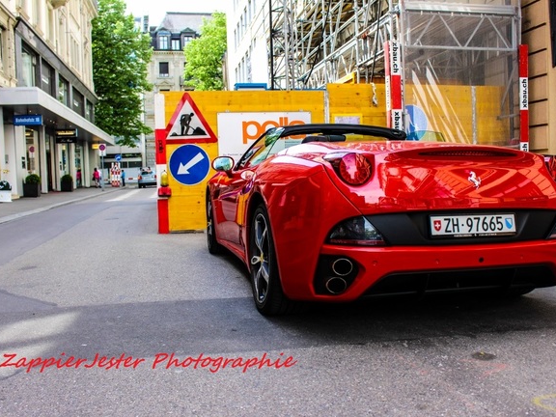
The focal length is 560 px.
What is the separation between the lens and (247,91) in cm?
938

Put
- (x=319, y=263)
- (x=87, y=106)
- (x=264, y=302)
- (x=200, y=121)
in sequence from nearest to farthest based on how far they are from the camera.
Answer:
(x=319, y=263) → (x=264, y=302) → (x=200, y=121) → (x=87, y=106)

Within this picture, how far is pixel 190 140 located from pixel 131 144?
36632 mm

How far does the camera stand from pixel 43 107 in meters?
23.7

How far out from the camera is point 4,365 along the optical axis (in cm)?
316

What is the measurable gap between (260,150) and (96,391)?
2867 mm

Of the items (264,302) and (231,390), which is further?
(264,302)

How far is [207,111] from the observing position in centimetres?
925

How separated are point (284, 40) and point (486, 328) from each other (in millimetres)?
19865

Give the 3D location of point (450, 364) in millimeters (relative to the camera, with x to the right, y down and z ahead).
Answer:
(901, 815, 2936)

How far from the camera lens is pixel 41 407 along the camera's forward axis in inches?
101

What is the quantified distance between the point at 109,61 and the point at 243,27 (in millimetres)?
11853

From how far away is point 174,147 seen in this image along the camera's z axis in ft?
30.0

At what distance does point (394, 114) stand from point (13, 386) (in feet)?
26.4

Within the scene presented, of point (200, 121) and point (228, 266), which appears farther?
point (200, 121)

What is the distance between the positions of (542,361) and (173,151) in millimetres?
7138

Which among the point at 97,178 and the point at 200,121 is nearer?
the point at 200,121

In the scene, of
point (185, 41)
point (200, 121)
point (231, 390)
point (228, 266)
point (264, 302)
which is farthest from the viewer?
point (185, 41)

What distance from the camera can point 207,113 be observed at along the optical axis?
9.25 meters

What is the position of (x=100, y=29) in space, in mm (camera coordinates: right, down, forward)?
(-14319, -14479, 45851)

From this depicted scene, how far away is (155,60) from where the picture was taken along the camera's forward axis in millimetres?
75635

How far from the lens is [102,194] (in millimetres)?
28844

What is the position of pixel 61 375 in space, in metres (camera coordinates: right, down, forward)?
(-1.14, 0.87, 2.98)
